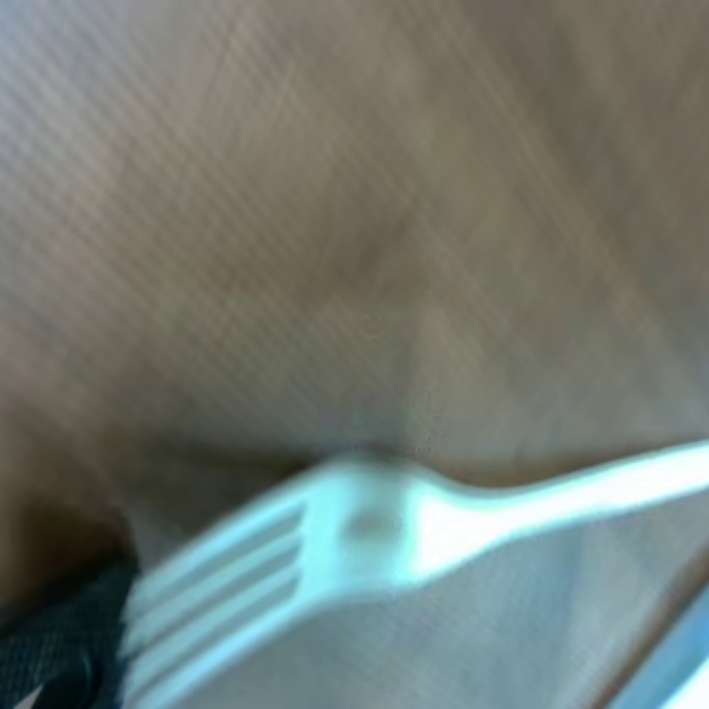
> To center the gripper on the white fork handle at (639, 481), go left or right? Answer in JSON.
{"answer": "right"}
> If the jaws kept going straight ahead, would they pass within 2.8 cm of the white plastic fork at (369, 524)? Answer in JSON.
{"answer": true}
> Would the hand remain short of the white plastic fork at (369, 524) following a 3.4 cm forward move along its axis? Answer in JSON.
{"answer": false}
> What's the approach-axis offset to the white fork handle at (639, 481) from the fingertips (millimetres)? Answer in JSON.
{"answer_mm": 61}
